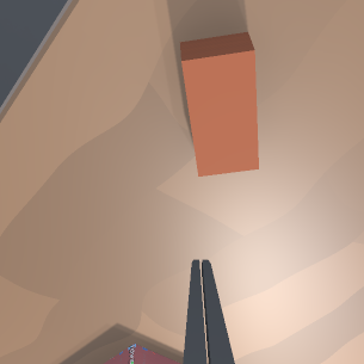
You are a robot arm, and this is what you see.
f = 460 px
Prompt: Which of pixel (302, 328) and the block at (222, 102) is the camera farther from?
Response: Pixel (302, 328)

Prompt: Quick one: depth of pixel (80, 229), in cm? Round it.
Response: Around 26cm

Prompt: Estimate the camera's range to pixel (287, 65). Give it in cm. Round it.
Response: Around 19cm

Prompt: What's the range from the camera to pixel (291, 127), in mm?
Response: Around 215mm

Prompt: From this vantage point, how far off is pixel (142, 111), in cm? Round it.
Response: Around 21cm

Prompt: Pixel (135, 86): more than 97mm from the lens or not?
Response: Yep

